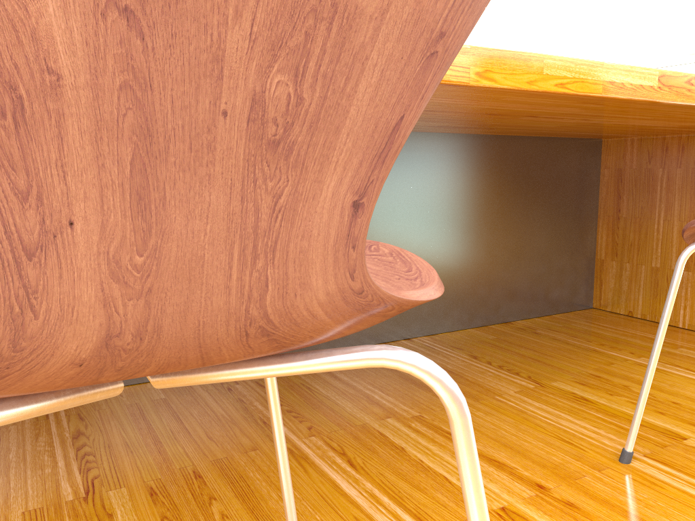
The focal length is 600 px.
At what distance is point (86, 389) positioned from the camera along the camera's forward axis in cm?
30

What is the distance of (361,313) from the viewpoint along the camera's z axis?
30 centimetres

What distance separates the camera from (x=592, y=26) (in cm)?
964

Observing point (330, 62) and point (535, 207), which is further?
point (535, 207)

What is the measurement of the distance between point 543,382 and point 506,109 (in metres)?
0.62

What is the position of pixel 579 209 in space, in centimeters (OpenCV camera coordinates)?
(74, -16, 192)

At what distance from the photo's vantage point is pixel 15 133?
20cm

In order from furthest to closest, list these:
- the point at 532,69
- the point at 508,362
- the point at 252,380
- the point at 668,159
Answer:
the point at 668,159 > the point at 508,362 > the point at 252,380 > the point at 532,69

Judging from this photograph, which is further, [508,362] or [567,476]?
[508,362]

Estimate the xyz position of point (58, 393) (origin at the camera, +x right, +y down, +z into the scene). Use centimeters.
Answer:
(-14, 6, 28)

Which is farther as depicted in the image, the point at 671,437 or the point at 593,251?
the point at 593,251

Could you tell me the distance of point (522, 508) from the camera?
82cm

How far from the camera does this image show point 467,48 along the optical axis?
0.73m

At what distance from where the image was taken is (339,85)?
0.25 m

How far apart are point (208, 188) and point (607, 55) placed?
11.1 m

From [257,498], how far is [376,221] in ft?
2.80

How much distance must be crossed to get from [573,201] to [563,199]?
1.9 inches

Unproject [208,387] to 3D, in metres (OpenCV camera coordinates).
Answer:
(-0.30, 0.27, 1.29)

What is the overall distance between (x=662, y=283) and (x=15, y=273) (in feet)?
6.24

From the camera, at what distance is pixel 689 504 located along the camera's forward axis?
83cm

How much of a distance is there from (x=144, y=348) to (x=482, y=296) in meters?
1.60

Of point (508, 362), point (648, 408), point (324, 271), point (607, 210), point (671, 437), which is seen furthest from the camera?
point (607, 210)

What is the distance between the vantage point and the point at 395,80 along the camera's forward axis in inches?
10.4
